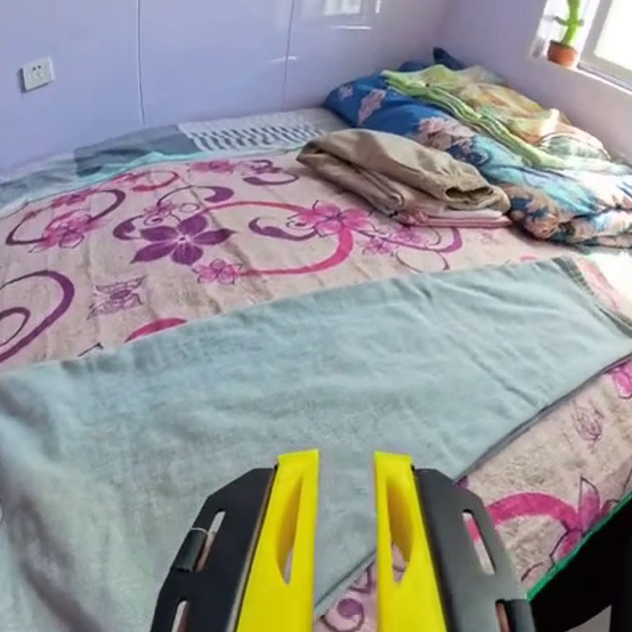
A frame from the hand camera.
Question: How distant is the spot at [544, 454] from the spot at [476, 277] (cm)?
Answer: Just about 32.7 centimeters.

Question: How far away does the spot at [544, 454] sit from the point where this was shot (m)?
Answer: Close to 0.320 meters.

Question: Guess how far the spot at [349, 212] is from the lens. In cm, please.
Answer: 72.2 centimeters, roughly.

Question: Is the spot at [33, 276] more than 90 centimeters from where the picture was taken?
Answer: Nope

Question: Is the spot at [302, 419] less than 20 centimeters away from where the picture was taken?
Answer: Nope

